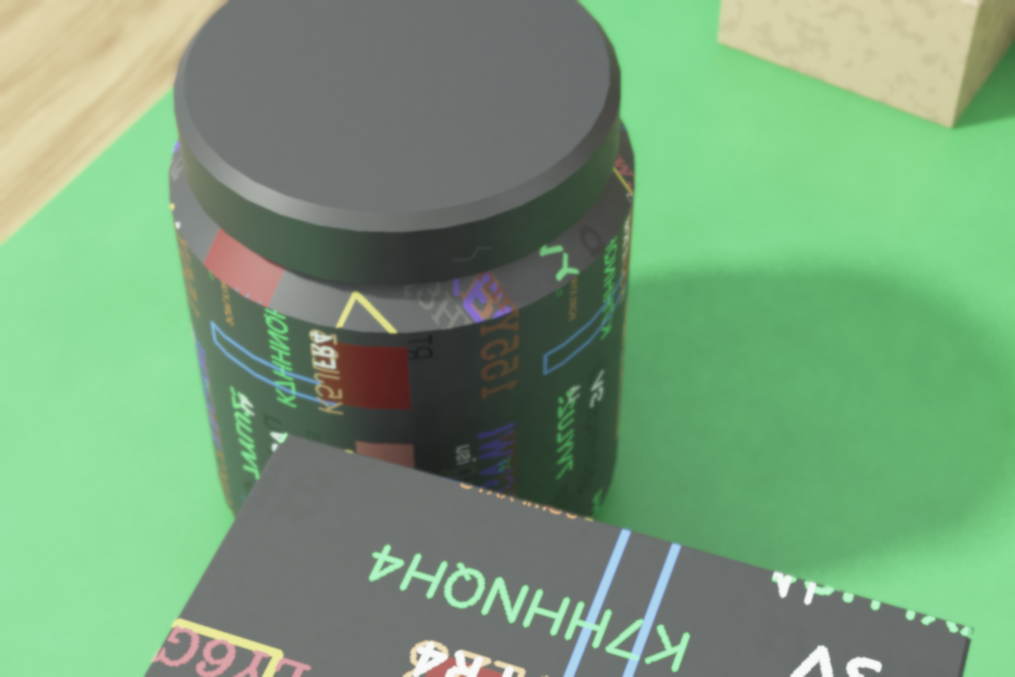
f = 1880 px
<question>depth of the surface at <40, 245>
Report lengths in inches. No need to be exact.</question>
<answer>The depth is 16 inches.</answer>
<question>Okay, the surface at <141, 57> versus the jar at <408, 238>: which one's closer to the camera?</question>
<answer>the jar at <408, 238></answer>
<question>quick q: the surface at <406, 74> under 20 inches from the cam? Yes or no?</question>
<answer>yes</answer>
